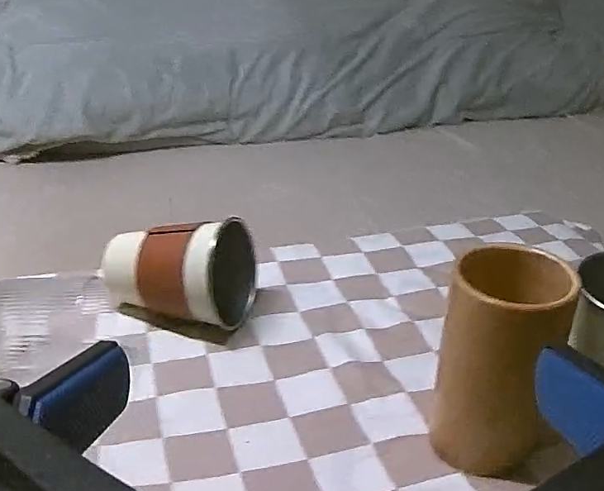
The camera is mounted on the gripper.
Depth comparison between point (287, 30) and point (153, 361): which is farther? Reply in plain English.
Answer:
Point (287, 30) is deeper.
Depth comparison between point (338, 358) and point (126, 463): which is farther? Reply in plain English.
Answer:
Point (338, 358) is deeper.
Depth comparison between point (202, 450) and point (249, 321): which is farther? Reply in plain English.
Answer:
Point (249, 321) is deeper.
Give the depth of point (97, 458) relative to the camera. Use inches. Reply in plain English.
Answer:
Somewhere near 13.5 inches.
